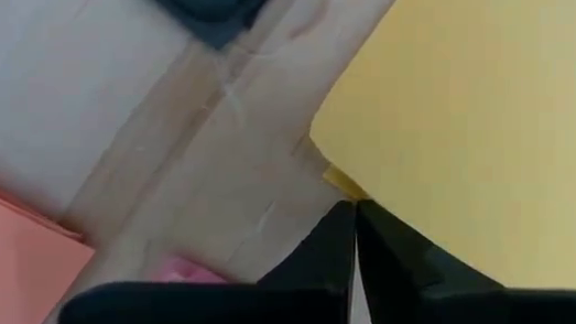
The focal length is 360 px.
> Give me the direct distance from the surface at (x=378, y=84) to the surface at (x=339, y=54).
1.5 cm
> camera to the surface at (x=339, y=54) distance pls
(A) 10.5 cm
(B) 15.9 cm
A
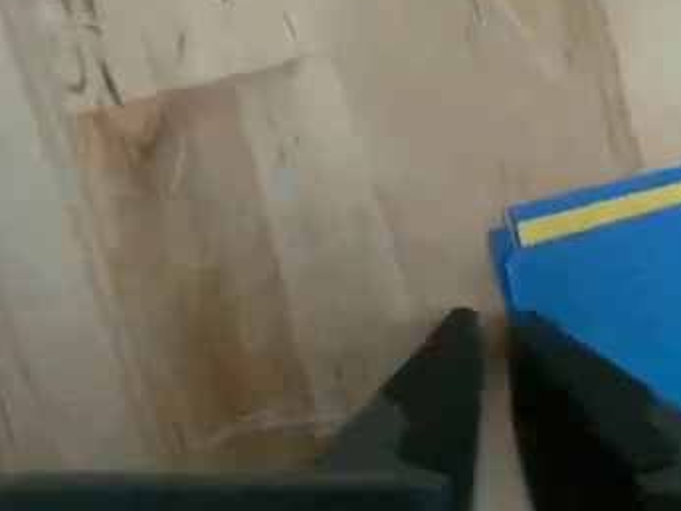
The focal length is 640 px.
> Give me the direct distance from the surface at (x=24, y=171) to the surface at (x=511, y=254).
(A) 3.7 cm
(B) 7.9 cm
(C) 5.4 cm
B
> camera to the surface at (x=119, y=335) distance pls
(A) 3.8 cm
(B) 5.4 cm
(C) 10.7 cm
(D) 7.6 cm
C
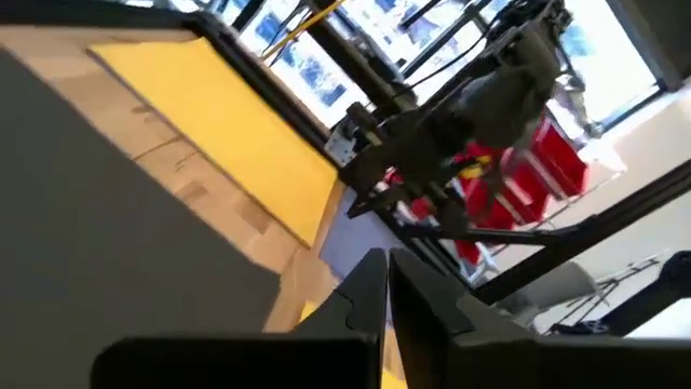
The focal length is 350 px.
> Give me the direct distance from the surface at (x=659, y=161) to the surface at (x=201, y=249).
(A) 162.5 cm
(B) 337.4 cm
B
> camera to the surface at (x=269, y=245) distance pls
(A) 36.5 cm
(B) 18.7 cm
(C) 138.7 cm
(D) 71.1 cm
A
